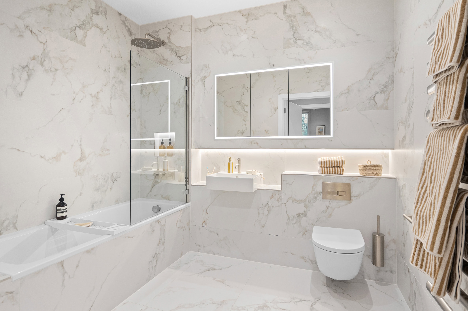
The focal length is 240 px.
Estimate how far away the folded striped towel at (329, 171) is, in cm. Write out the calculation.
Edge pixels: (317, 170), (344, 170)
Actual span: about 25.0 cm
Span in pixels = 344 - 317 = 27 px
Distance = focal length * actual span / span in pixels = 240 * 25.0 / 27 = 222.2 cm
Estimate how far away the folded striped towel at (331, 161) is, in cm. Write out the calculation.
Edge pixels: (318, 161), (344, 161)
Actual span: about 25.8 cm
Span in pixels = 344 - 318 = 26 px
Distance = focal length * actual span / span in pixels = 240 * 25.8 / 26 = 238.2 cm
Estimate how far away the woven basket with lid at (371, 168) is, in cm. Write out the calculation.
Edge pixels: (358, 167), (382, 169)
Actual span: about 21.6 cm
Span in pixels = sqrt((382 - 358)^2 + (169 - 167)^2) = 24 px
Distance = focal length * actual span / span in pixels = 240 * 21.6 / 24 = 216.0 cm
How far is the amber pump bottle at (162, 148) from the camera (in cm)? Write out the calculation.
Edge pixels: (162, 139), (162, 156)
Actual span: about 16.2 cm
Span in pixels = 156 - 139 = 17 px
Distance = focal length * actual span / span in pixels = 240 * 16.2 / 17 = 228.7 cm
